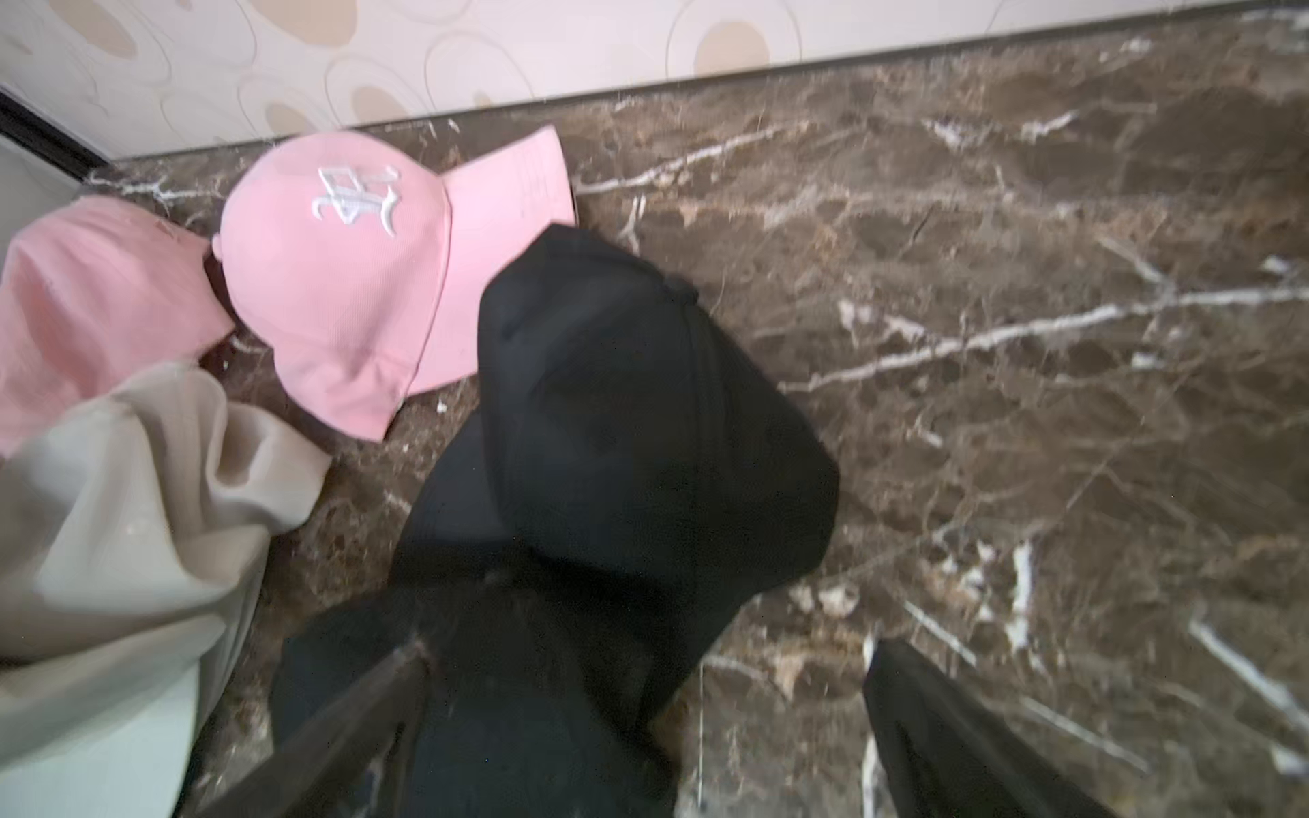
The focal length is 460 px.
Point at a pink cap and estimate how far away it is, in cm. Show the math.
Position in the image: (361, 248)
Endpoints: (263, 339), (554, 130)
Span in pixels = sqrt((554 - 263)^2 + (339 - 130)^2) = 358 px
True span: about 20.1 cm
Depth = focal length * true span / span in pixels = 460 * 20.1 / 358 = 25.8 cm
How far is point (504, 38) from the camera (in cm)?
37.1
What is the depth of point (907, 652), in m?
0.087
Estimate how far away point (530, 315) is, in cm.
18.8
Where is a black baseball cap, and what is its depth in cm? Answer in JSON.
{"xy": [634, 464], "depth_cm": 16.1}
